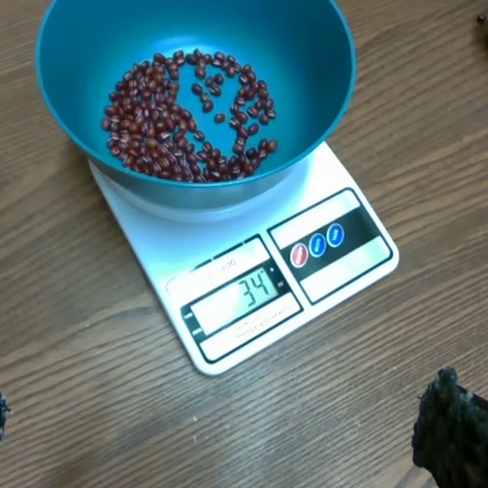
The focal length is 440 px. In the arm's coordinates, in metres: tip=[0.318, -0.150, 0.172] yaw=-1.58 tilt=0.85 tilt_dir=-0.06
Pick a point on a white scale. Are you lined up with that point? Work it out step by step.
White scale: at (254, 263)
Where the gripper would land, going straight down: (199, 418)
Gap right in the image ≈ 0.031 m
Gap up in the image ≈ 0.089 m
Image right, in the arm's axes = (cos(yaw), sin(yaw)) = (cos(-1.58), sin(-1.58)) = (-0.009, -1.000)
Image up, in the arm's axes = (-sin(yaw), cos(yaw)) = (1.000, -0.009)
Move = gap right · image right + gap up · image up = 0.031 · (-0.009, -1.000) + 0.089 · (1.000, -0.009) = (0.089, -0.032) m
Target = tip + move = (0.318, -0.150) + (0.089, -0.032) = (0.407, -0.182) m
Distance to move = √(0.089² + (-0.032)²) = 0.095 m
Lined up (within 0.02 m)? 0.095 ≥ 0.02, so no
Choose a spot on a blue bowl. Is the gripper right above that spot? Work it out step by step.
Blue bowl: at (288, 38)
Where the gripper would land, going straight down: (199, 418)
Gap right in the image ≈ 0.049 m
Gap up in the image ≈ 0.222 m
Image right, in the arm's axes = (cos(yaw), sin(yaw)) = (cos(-1.58), sin(-1.58)) = (-0.009, -1.000)
Image up, in the arm's axes = (-sin(yaw), cos(yaw)) = (1.000, -0.009)
Move = gap right · image right + gap up · image up = 0.049 · (-0.009, -1.000) + 0.222 · (1.000, -0.009) = (0.222, -0.051) m
Target = tip + move = (0.318, -0.150) + (0.222, -0.051) = (0.540, -0.201) m
Distance to move = √(0.222² + (-0.051)²) = 0.228 m
Lined up (within 0.02 m)? 0.228 ≥ 0.02, so no
